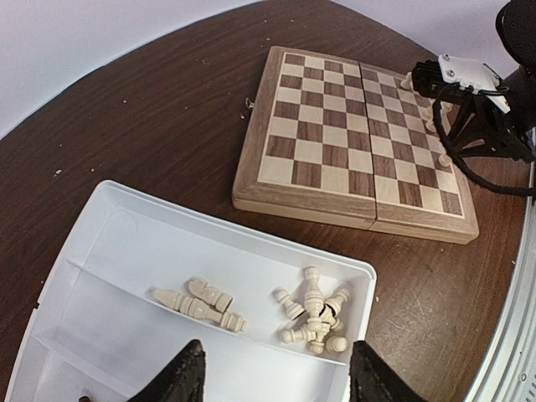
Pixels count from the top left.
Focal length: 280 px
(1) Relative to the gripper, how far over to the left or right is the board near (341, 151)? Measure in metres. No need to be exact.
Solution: Looks like 0.07 m right.
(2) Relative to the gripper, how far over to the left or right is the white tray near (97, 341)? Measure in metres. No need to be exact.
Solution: Looks like 0.16 m left.
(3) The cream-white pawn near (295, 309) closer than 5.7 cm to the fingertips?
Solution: Nope.
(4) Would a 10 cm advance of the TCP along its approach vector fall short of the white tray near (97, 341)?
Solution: Nope.
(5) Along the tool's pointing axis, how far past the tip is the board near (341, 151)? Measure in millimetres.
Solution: About 241 mm.
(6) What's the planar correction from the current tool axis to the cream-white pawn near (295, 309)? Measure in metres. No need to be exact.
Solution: It's 0.01 m right and 0.08 m down.
